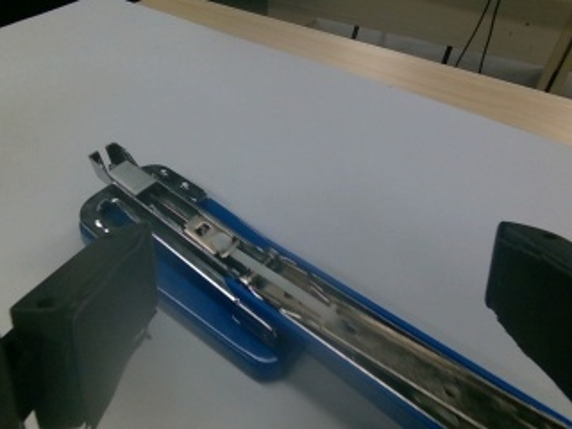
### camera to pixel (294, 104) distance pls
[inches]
11.1 inches.

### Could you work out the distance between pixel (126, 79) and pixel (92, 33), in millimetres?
116 millimetres.

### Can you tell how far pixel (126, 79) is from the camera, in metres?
0.318 metres.

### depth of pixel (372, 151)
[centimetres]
24.2 centimetres.

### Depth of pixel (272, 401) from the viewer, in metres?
0.144 metres.

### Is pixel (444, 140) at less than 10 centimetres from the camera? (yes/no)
No.

